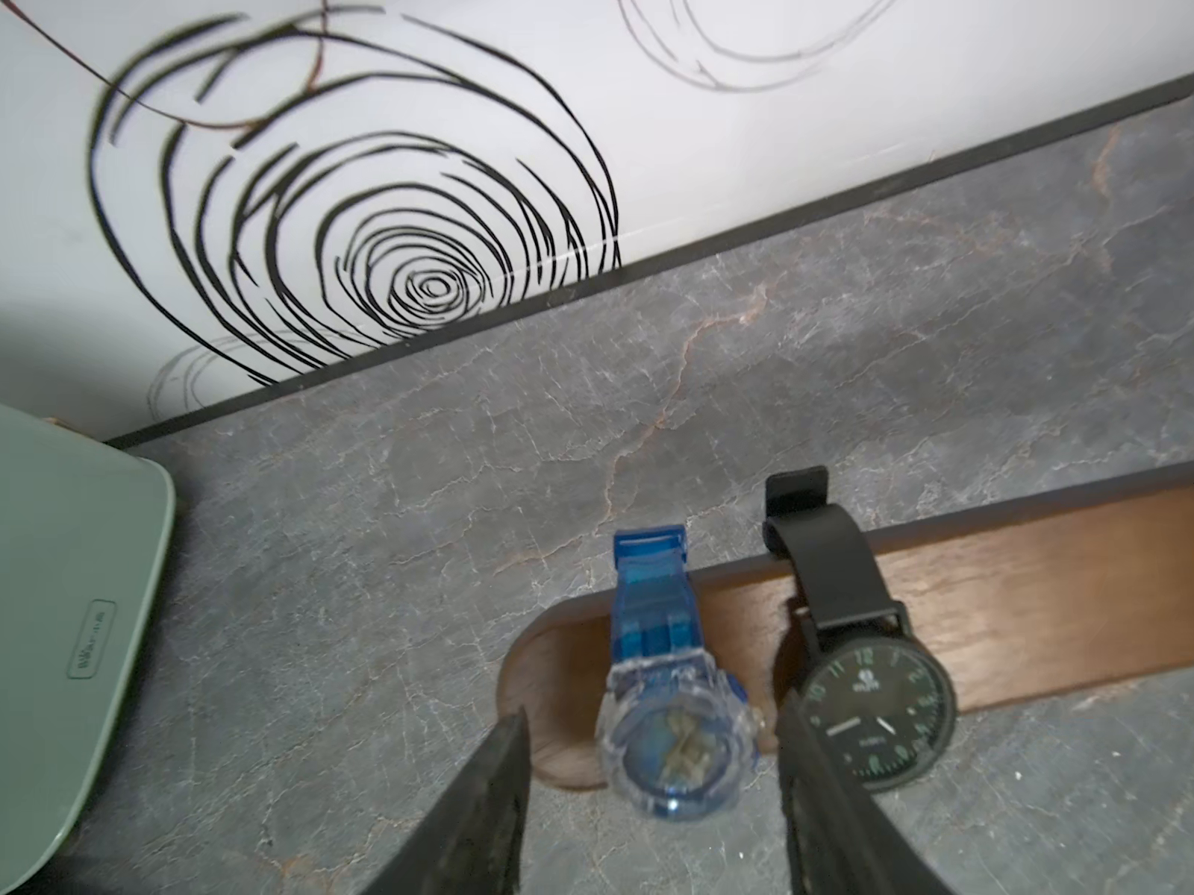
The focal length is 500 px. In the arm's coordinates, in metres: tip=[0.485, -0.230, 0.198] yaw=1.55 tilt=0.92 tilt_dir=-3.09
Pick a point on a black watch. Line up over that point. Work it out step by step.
Black watch: at (877, 722)
Going straight down, the gripper lands at: (659, 731)
Offset right in the picture ~ 0.052 m
Offset up in the picture ~ 0.001 m
Picture right, in the arm's axes = (cos(yaw), sin(yaw)) = (cos(1.55), sin(1.55)) = (0.021, 1.000)
Picture up, in the arm's axes = (-sin(yaw), cos(yaw)) = (-1.000, 0.021)
Move = offset right * picture right + offset up * picture up = 0.052 * (0.021, 1.000) + 0.001 * (-1.000, 0.021) = (0.000, 0.052) m
New position = tip + move = (0.485, -0.230) + (0.000, 0.052) = (0.485, -0.178) m
Distance to move = sqrt(0.000**2 + 0.052**2) = 0.052 m
Lined up already (within 0.02 m)? 0.052 >= 0.02, so no
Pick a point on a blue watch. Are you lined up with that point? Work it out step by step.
Blue watch: at (673, 743)
Going straight down, the gripper lands at: (659, 731)
Offset right in the picture ~ 0.003 m
Offset up in the picture ~ -0.003 m
Picture right, in the arm's axes = (cos(yaw), sin(yaw)) = (cos(1.55), sin(1.55)) = (0.021, 1.000)
Picture up, in the arm's axes = (-sin(yaw), cos(yaw)) = (-1.000, 0.021)
Move = offset right * picture right + offset up * picture up = 0.003 * (0.021, 1.000) + (-0.003) * (-1.000, 0.021) = (0.003, 0.003) m
New position = tip + move = (0.485, -0.230) + (0.003, 0.003) = (0.488, -0.227) m
Distance to move = sqrt(0.003**2 + 0.003**2) = 0.004 m
Lined up (within 0.02 m)? 0.004 < 0.02, so yes
